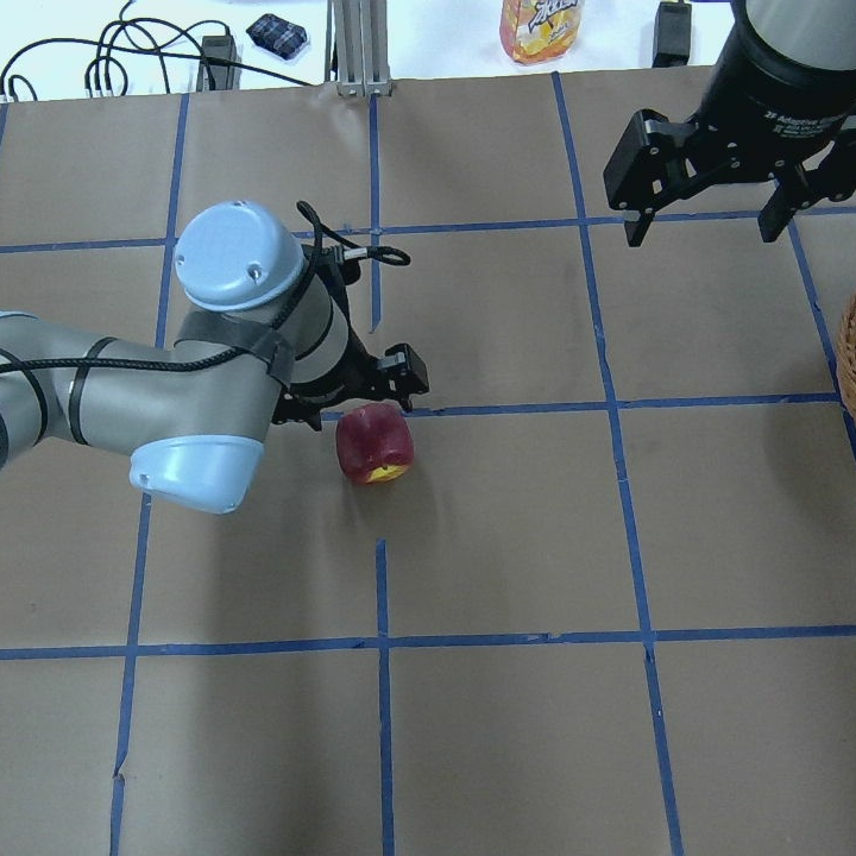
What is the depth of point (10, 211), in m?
1.029
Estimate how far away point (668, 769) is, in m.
0.726
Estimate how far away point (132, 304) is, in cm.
95.4
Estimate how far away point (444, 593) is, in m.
0.799
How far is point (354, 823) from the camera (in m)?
0.721
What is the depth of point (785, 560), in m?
0.798
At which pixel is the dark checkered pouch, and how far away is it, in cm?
(285, 39), 120.4 cm
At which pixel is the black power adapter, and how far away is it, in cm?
(673, 23), 114.2 cm
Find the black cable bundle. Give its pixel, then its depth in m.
(148, 43), 1.226 m
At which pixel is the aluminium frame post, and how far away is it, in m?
(356, 31), 0.978 m
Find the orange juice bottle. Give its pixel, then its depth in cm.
(532, 31), 113.6 cm
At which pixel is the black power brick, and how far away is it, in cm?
(216, 46), 121.2 cm
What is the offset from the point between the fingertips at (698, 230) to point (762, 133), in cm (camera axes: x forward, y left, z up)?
-13.2, 2.0, 1.9
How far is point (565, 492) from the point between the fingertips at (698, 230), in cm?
33.6
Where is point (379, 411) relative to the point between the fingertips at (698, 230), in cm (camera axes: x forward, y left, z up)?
23.8, 21.3, -12.0
